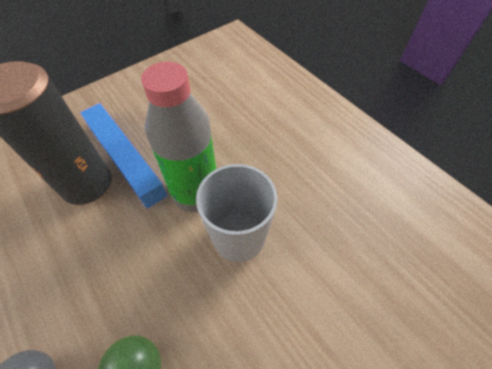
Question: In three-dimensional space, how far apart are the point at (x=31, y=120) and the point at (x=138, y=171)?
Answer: 4.1 inches

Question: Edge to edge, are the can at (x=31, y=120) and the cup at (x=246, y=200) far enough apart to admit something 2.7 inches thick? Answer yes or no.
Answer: yes

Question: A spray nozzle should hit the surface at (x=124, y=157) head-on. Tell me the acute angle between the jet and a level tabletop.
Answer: 90 degrees

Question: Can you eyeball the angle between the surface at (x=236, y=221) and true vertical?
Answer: 90 degrees

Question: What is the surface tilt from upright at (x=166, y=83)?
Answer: 90 degrees

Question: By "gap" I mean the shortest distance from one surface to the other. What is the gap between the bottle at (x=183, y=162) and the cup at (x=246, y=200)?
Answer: 0.5 inches

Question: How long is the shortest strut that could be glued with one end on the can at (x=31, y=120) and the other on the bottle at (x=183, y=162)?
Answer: 2.5 inches

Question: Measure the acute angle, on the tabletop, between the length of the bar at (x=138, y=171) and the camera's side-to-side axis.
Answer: 51 degrees

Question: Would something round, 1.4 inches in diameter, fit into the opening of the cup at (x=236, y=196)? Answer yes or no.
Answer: yes

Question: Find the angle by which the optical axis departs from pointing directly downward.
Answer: 32 degrees

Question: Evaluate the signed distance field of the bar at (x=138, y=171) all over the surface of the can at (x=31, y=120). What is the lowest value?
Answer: 0.3 inches

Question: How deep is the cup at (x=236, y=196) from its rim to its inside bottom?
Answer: 2.8 inches

